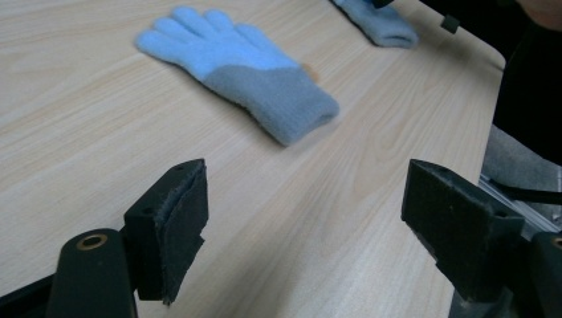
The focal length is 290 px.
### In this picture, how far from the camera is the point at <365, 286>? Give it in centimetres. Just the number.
13.7

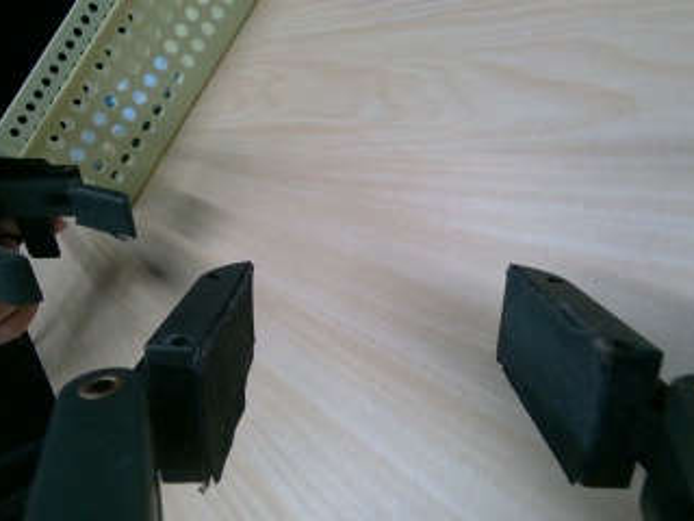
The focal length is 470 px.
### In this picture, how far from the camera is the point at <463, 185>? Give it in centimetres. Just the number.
17.8

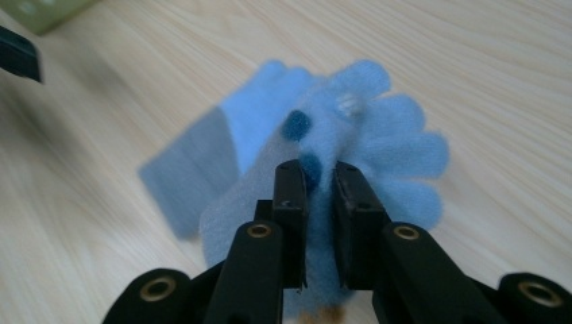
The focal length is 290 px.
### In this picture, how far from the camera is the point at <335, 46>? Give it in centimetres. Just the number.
21.9

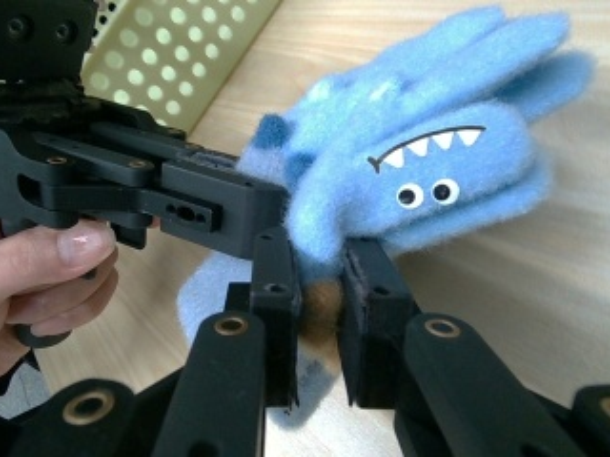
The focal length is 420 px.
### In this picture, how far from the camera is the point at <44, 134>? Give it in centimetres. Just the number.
13.1

